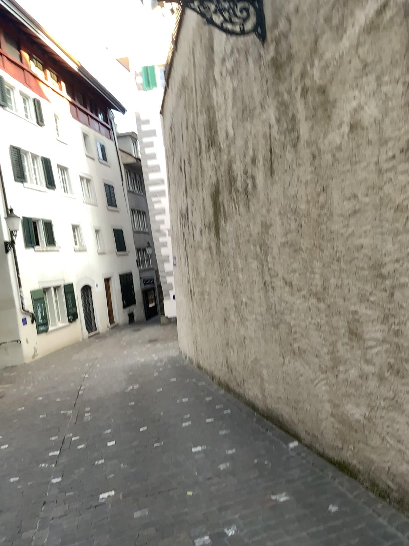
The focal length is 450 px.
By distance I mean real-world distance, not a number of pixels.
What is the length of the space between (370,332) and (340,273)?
0.43m

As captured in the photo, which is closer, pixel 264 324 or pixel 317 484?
pixel 317 484

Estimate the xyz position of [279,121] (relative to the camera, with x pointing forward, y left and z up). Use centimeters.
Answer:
(359, -60, 115)

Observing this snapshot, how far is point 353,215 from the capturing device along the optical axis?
100.0 inches

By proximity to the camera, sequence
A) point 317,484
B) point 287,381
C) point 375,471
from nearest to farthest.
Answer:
point 375,471, point 317,484, point 287,381

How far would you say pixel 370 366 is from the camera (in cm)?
258

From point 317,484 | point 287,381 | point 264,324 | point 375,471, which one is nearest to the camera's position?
point 375,471

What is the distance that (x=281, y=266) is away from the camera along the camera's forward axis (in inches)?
153

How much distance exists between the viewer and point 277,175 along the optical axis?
3740mm

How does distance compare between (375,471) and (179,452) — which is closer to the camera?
(375,471)

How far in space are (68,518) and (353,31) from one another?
3.60 metres

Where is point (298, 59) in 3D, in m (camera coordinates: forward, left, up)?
(3.12, -0.65, 1.43)

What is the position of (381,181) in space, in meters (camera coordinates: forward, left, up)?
(2.25, -0.88, 0.43)

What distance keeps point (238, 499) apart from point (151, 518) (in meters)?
0.58

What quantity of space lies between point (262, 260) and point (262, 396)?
4.87 ft

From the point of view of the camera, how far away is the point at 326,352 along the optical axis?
3166 mm

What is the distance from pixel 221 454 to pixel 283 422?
0.69 m

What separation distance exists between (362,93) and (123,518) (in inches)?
118

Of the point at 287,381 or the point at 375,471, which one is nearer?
the point at 375,471

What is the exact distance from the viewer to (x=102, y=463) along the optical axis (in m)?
4.27

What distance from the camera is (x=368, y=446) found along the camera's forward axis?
269cm

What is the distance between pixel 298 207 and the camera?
3336mm

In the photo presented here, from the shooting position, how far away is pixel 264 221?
4.26 meters
